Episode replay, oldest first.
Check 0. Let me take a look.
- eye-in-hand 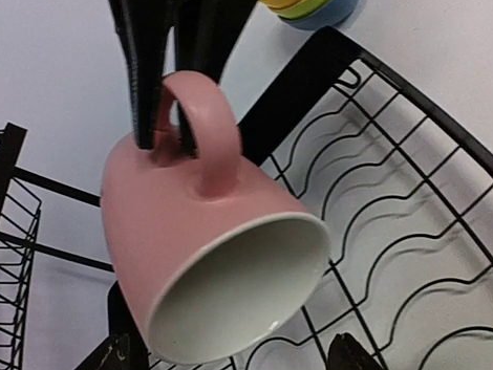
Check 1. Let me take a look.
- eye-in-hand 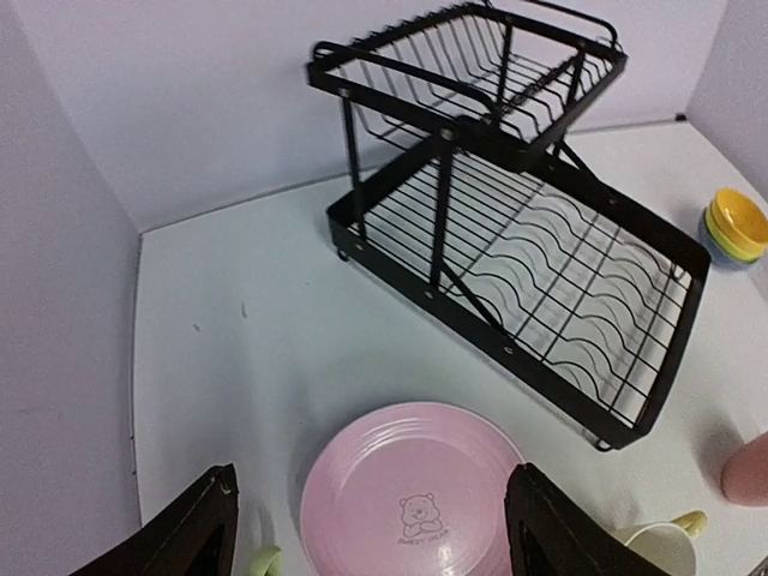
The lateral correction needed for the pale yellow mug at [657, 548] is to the right.
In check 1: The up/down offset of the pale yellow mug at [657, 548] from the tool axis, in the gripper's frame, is 0.21 m down.
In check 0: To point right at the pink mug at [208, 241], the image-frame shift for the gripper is up.
